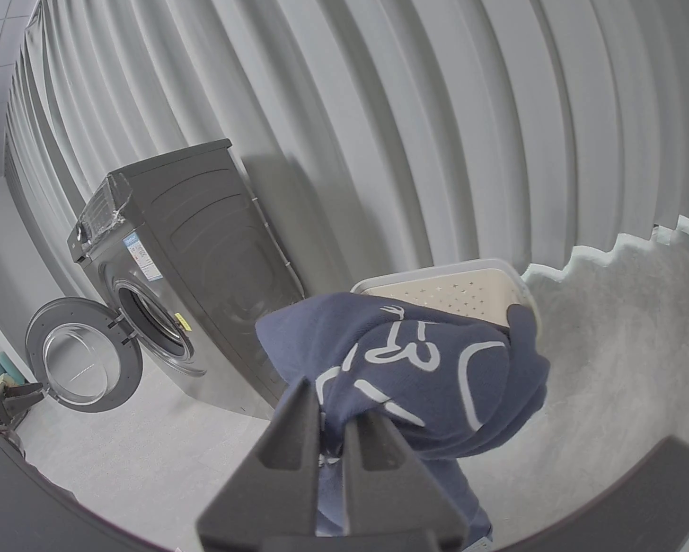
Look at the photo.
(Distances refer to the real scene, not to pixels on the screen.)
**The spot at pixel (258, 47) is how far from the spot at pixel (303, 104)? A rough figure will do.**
About 25 cm.

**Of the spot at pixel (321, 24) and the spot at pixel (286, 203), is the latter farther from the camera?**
yes

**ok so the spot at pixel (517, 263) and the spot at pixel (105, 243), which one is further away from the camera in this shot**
I'd go with the spot at pixel (517, 263).

